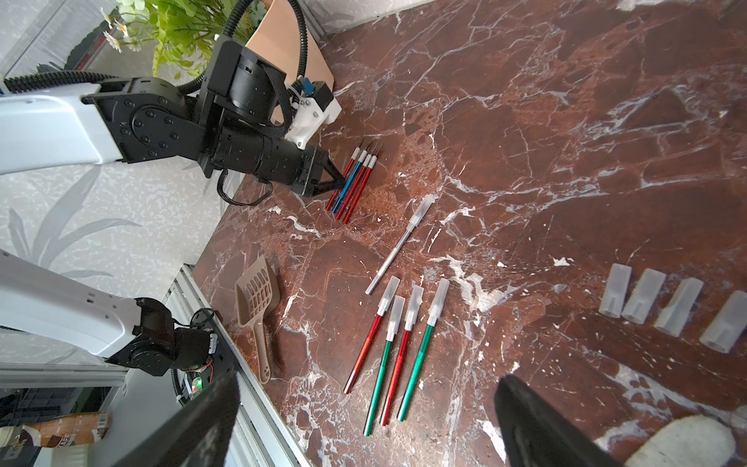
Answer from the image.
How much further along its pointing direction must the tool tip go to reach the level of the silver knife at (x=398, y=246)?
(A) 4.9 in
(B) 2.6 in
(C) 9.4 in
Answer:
(C)
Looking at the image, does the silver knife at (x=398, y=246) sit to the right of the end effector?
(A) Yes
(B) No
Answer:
(A)
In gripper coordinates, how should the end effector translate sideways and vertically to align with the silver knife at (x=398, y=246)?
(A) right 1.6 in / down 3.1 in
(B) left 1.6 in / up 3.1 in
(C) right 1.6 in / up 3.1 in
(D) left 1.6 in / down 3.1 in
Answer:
(A)
